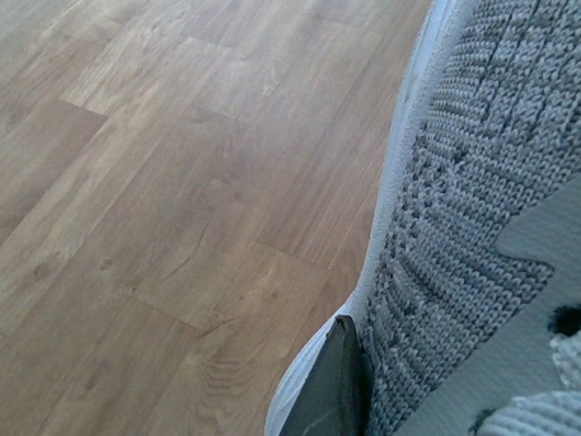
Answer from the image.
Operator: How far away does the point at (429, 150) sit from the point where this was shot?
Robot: 8.1 cm.
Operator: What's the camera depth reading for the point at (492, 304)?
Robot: 6.2 cm.
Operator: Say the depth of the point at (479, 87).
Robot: 7.4 cm.
